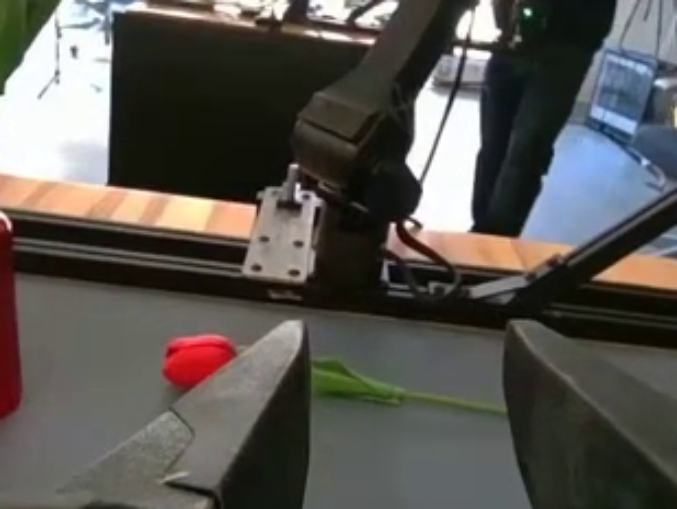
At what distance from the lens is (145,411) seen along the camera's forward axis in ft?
1.41

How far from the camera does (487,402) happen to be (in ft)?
1.59

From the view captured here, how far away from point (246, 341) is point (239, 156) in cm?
123.9

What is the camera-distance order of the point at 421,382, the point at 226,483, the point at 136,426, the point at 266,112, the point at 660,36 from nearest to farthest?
1. the point at 226,483
2. the point at 136,426
3. the point at 421,382
4. the point at 266,112
5. the point at 660,36

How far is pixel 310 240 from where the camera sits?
0.62 m

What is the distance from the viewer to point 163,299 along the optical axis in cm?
54.5

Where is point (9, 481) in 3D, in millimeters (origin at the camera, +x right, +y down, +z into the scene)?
(-169, 116, 366)

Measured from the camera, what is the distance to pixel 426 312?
22.49 inches

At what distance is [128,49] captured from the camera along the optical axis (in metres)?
1.62

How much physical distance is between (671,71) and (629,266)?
328.0 centimetres

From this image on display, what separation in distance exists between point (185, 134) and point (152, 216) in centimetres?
106.3

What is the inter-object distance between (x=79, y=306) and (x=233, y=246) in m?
0.14

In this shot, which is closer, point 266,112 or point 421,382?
point 421,382

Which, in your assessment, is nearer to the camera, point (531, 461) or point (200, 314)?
point (531, 461)

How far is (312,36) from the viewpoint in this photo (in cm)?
157.6

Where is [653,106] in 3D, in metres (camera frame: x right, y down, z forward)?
(1.570, -0.736, 3.491)

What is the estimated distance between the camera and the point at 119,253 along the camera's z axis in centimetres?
57.3
